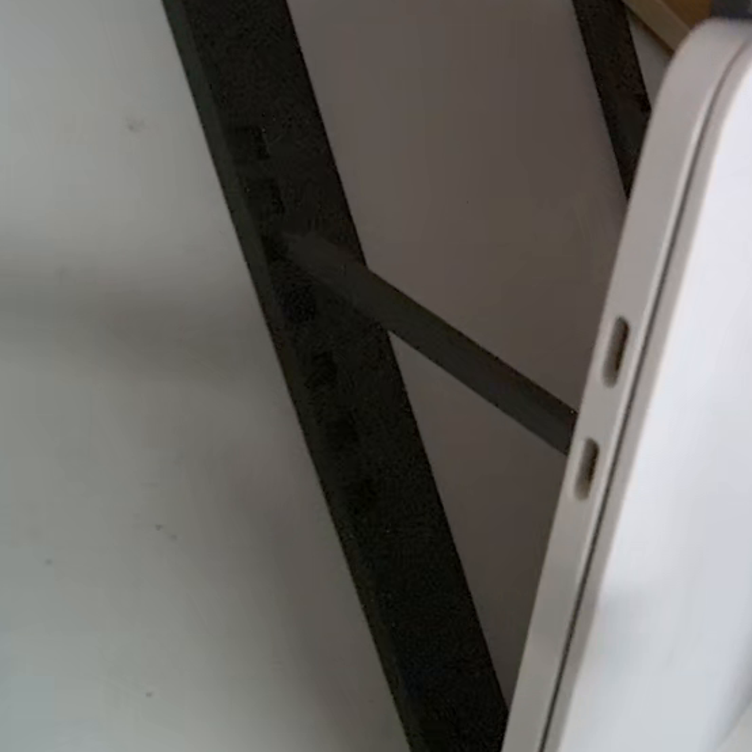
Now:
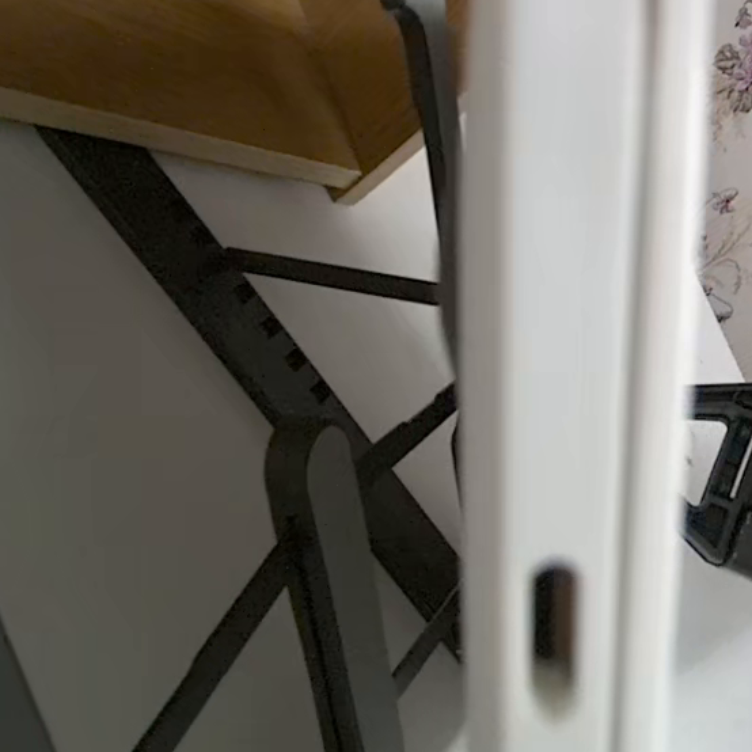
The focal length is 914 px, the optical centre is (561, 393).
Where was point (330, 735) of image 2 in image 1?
hidden
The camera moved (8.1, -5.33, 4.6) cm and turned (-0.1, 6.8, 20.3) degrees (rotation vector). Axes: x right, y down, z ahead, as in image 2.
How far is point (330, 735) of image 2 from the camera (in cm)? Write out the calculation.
Same point in image 1: hidden, so can't triangulate
Depth by eye ~ 23.2 cm
